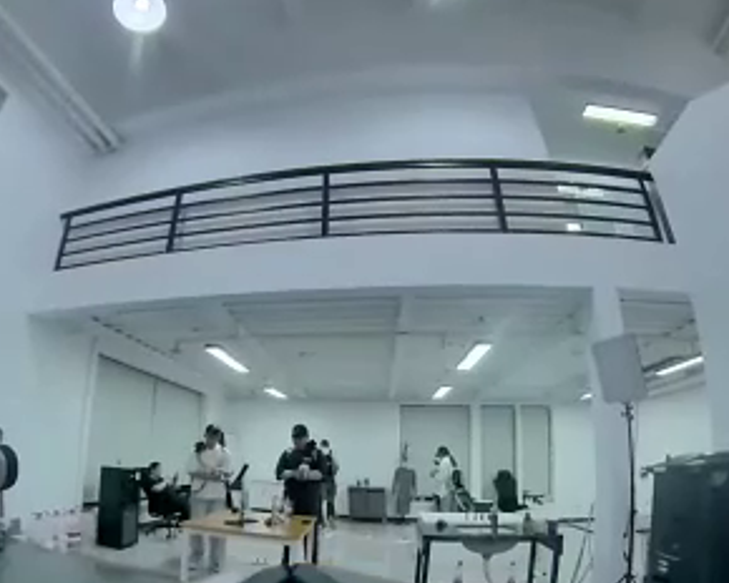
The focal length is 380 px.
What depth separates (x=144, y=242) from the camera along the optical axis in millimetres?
3087

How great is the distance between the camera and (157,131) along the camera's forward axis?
3732 millimetres

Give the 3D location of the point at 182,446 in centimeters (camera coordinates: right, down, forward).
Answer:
(-259.0, 214.2, 468.0)

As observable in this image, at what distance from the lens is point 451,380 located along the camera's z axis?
5.01 m

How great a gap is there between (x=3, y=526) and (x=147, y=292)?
2.35 metres

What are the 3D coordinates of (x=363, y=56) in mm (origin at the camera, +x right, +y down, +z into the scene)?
(42, -2185, 3441)

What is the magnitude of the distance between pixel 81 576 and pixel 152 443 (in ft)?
9.59

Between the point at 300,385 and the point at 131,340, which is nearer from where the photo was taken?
the point at 131,340

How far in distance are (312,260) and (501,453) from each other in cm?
425.7

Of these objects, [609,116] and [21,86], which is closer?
[21,86]

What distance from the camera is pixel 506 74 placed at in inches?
140.73

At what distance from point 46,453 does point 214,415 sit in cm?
275.4

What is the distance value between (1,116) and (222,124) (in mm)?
2125

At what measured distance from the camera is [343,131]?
3.47 meters

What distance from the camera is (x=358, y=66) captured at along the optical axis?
3519 millimetres

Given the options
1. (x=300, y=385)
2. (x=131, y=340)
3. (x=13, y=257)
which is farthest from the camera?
(x=300, y=385)

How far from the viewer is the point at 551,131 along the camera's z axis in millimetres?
4139

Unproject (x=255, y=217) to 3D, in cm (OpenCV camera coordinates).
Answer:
(-88.7, -63.8, 312.4)

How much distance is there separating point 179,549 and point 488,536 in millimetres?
3221

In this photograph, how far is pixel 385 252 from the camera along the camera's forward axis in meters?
2.75

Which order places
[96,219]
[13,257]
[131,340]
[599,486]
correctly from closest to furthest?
[599,486] → [13,257] → [96,219] → [131,340]

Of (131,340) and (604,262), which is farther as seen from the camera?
(131,340)

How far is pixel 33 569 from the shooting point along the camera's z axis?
62.60 inches
